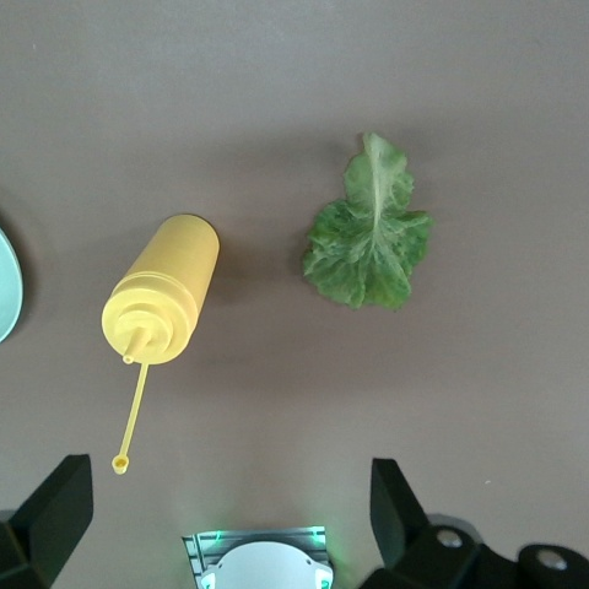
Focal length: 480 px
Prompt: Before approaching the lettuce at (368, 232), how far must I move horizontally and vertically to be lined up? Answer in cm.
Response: 10.8 right / 8.6 up

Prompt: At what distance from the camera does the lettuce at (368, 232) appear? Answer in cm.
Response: 44.4

